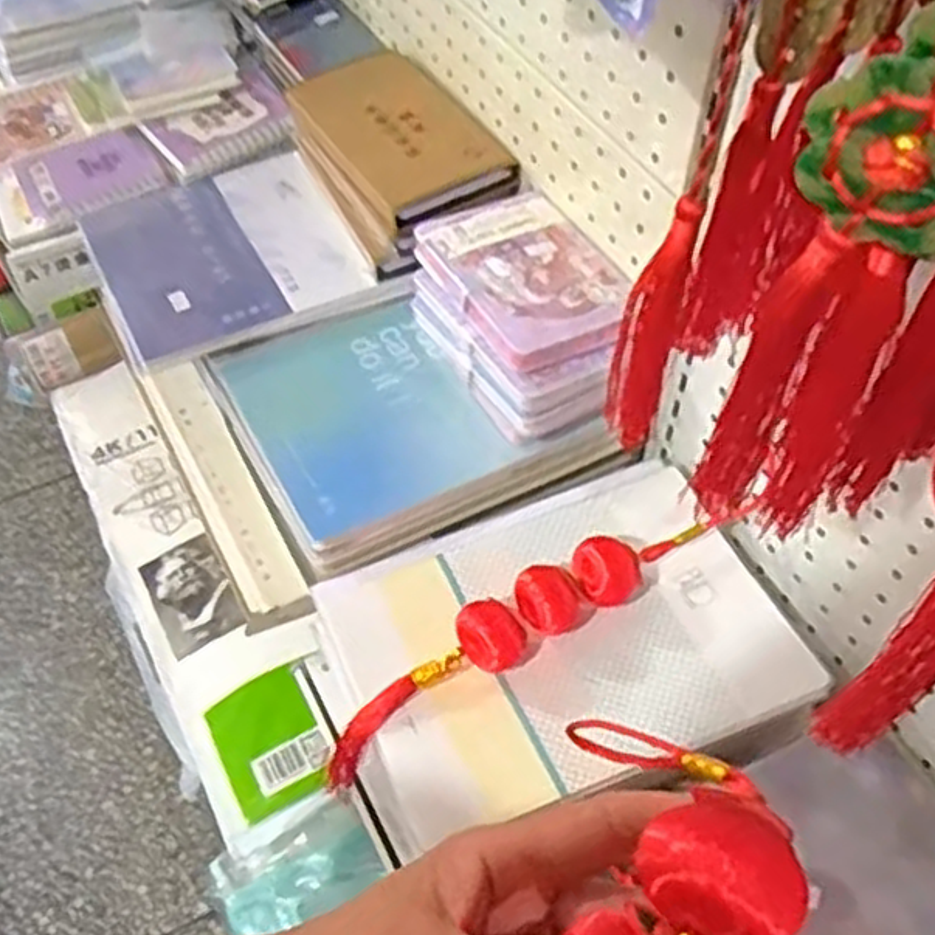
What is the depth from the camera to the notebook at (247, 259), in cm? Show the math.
Edge pixels: (105, 299), (342, 217)
Physical span across the view ≈ 19.8 cm
Span in the image = √((342 - 105)² + (299 - 217)²) = 251 px
Focal length ≈ 990 px
Distance from the camera = focal length · physical span / span in the image = 990 · 19.8 / 251 = 78.1 cm
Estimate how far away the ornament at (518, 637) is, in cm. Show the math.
Edge pixels: (327, 774), (709, 521)
Physical span across the view ≈ 27.7 cm
Span in the image = √((709 - 327)² + (774 - 521)²) = 458 px
Distance from the camera = focal length · physical span / span in the image = 990 · 27.7 / 458 = 59.9 cm
